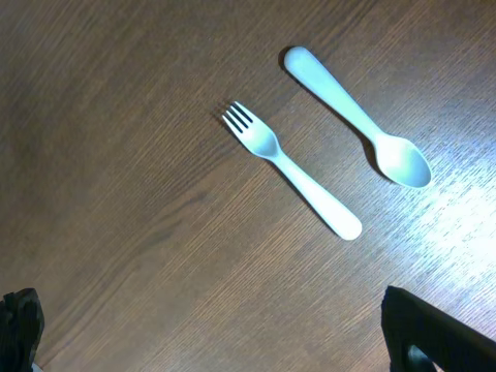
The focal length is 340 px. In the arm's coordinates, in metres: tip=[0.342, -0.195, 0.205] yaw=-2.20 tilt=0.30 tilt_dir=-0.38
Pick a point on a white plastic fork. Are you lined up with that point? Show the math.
White plastic fork: at (255, 135)
Spot straight below the gripper: (222, 191)
Gap right in the image ≈ 0.028 m
Gap up in the image ≈ 0.050 m
Image right, in the arm's axes = (cos(yaw), sin(yaw)) = (cos(-2.20), sin(-2.20)) = (-0.589, -0.808)
Image up, in the arm's axes = (-sin(yaw), cos(yaw)) = (0.808, -0.589)
Move = gap right × image right + gap up × image up = 0.028 × (-0.589, -0.808) + 0.050 × (0.808, -0.589) = (0.024, -0.052) m
Goal = tip + move = (0.342, -0.195) + (0.024, -0.052) = (0.366, -0.247) m
Length of the move = √(0.024² + (-0.052)²) = 0.057 m
Lined up (within 0.02 m)? 0.057 ≥ 0.02, so no
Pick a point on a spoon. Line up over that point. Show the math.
Spoon: at (403, 164)
Spot straight below the gripper: (222, 191)
Gap right in the image ≈ 0.153 m
Gap up in the image ≈ 0.027 m
Image right, in the arm's axes = (cos(yaw), sin(yaw)) = (cos(-2.20), sin(-2.20)) = (-0.589, -0.808)
Image up, in the arm's axes = (-sin(yaw), cos(yaw)) = (0.808, -0.589)
Move = gap right × image right + gap up × image up = 0.153 × (-0.589, -0.808) + 0.027 × (0.808, -0.589) = (-0.068, -0.140) m
Goal = tip + move = (0.342, -0.195) + (-0.068, -0.140) = (0.274, -0.335) m
Length of the move = √((-0.068)² + (-0.140)²) = 0.156 m
Lined up before the move (within 0.02 m)? 0.156 ≥ 0.02, so no
